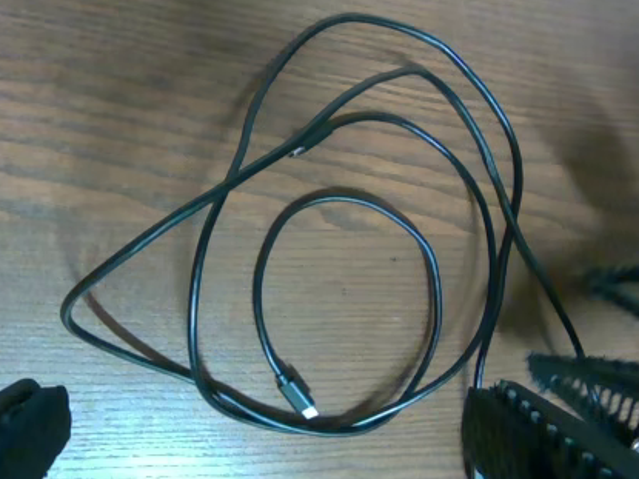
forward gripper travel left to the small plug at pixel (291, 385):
14.2 cm
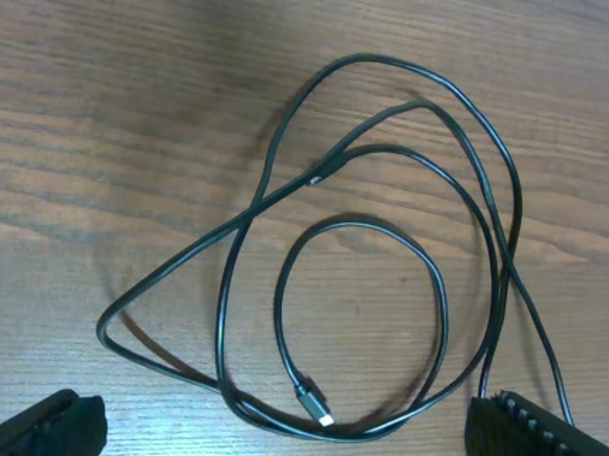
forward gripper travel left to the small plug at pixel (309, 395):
14.2 cm
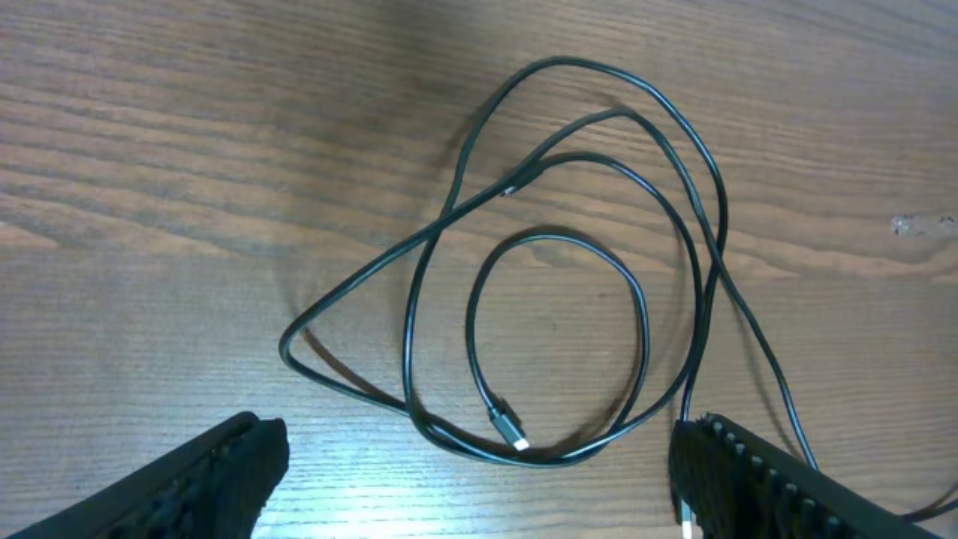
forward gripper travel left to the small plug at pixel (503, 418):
14.2 cm
